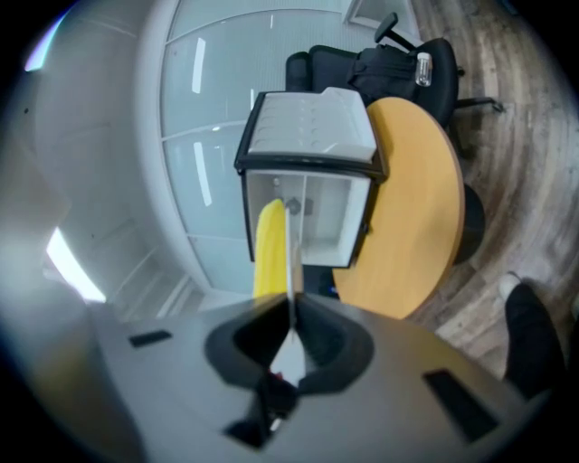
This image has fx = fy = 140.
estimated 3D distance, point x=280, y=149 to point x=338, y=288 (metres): 0.784
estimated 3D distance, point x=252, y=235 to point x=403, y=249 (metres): 0.496
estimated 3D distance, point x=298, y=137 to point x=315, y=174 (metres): 0.125
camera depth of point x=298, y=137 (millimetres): 360
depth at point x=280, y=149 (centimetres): 35.1
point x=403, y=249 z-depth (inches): 11.3
